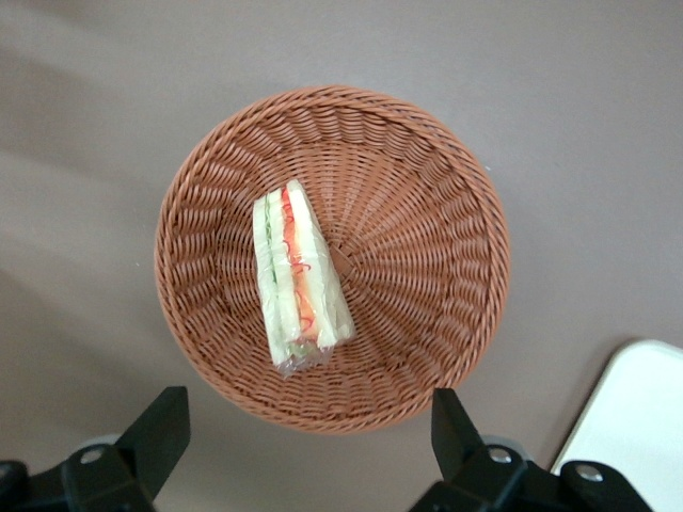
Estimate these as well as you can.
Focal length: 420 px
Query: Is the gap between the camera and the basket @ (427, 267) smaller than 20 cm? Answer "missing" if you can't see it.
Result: No.
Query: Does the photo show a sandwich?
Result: Yes.
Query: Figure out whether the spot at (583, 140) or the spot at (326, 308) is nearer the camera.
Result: The spot at (326, 308).
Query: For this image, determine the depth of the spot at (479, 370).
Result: 41.3 cm.
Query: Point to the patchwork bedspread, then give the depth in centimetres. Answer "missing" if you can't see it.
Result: missing
